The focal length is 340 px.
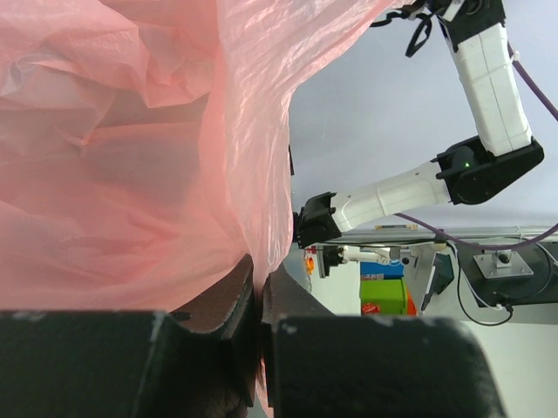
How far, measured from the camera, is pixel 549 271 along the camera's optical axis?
87.7cm

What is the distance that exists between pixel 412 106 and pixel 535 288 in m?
0.555

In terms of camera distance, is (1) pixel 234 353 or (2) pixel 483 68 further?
(2) pixel 483 68

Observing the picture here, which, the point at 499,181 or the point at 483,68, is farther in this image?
the point at 499,181

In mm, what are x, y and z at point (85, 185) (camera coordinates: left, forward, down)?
(106, 188, -15)

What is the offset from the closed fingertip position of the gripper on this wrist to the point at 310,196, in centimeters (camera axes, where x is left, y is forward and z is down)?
(-10.3, 85.6, -6.6)

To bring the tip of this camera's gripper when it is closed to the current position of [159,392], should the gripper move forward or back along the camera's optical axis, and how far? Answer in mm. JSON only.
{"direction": "back", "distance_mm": 117}

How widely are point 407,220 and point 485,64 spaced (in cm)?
60.5

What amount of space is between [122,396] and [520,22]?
861mm

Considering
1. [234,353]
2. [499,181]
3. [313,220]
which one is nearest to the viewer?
[234,353]

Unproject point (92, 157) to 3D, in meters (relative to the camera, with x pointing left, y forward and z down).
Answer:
(0.104, 0.192, -0.031)

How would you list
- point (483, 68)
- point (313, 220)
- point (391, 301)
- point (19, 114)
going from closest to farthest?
point (19, 114) → point (483, 68) → point (313, 220) → point (391, 301)

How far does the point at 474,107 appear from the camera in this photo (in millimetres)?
461

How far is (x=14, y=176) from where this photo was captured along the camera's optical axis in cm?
17.6

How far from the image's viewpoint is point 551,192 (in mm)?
859

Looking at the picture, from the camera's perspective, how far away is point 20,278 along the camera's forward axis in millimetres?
165

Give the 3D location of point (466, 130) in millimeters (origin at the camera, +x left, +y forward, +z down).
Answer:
(-451, 808, -197)

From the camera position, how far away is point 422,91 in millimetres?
774

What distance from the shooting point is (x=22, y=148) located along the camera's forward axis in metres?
0.177

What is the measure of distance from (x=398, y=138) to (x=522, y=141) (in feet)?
1.300

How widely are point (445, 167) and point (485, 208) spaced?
0.473m

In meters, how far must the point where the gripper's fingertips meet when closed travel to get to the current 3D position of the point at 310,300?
0.062

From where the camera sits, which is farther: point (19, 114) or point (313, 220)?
point (313, 220)

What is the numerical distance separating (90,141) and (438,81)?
77.2cm

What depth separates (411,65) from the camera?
747 mm

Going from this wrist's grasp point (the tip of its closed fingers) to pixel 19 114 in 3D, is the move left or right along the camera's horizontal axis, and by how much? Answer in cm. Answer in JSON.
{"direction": "left", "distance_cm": 12.8}

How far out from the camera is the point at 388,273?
3.329 meters
